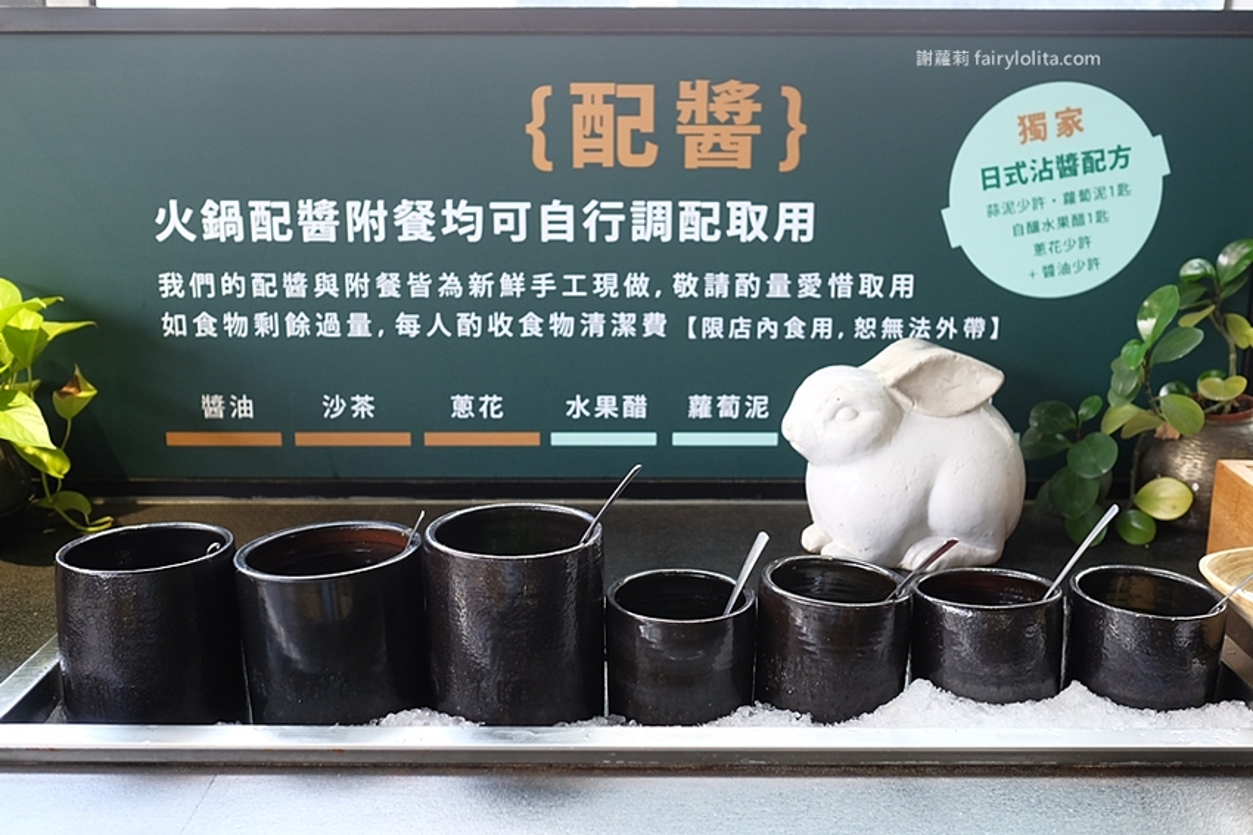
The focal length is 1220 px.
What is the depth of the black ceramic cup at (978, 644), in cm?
95.7
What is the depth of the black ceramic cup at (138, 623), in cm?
96.3
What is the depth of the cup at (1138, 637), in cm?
93.4
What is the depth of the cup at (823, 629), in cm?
94.5
